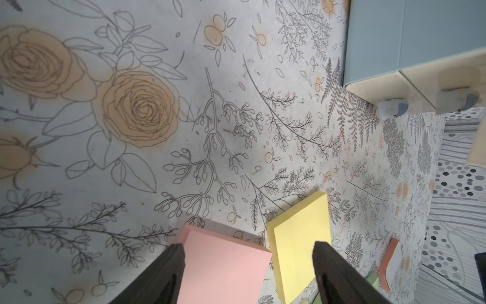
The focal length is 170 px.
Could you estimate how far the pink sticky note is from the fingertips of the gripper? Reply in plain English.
The separation between the fingertips and the pink sticky note measures 4.0 cm.
